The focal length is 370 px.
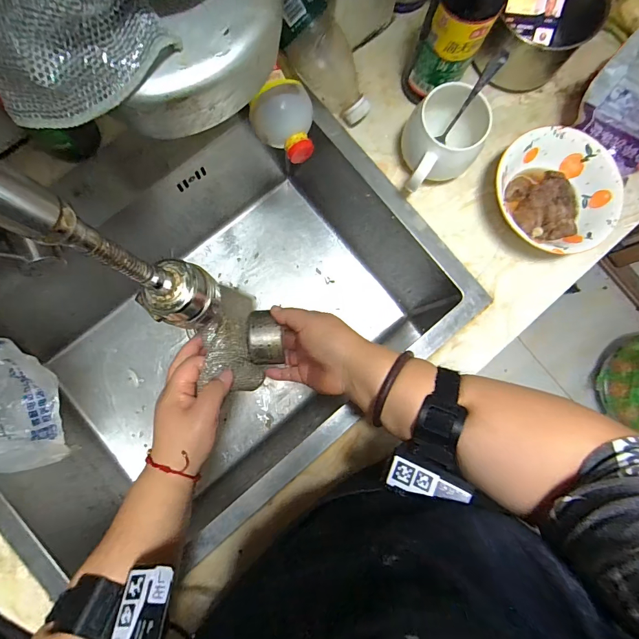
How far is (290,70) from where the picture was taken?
0.430 metres

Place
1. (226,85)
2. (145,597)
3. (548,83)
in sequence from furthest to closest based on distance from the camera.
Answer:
1. (548,83)
2. (145,597)
3. (226,85)

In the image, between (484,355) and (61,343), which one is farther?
(61,343)

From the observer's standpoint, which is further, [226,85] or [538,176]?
[538,176]

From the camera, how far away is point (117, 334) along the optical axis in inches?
24.88

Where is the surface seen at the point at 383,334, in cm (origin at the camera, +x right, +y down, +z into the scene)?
(11.4, 2.6, 65.7)

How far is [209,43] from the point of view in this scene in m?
0.206

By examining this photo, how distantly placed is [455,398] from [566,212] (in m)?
0.309

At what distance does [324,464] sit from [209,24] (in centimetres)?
40.3

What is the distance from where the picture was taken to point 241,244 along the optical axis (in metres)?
0.652

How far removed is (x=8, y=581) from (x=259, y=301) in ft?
1.522

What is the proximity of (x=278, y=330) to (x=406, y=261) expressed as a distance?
227mm

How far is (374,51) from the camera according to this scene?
482mm

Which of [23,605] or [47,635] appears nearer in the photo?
[47,635]

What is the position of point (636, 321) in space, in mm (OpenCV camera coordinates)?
(1077, 5, 1256)

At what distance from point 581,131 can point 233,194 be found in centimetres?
47.4

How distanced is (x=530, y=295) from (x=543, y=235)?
0.243ft

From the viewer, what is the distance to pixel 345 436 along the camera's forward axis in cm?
43.1

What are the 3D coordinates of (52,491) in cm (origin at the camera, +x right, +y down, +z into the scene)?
(-35.1, 22.6, 48.6)

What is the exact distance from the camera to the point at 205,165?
19.20 inches

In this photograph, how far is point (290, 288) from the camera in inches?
25.93

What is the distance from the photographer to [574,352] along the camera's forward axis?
119.6 cm

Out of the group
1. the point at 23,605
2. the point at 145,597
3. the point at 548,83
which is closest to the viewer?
the point at 145,597
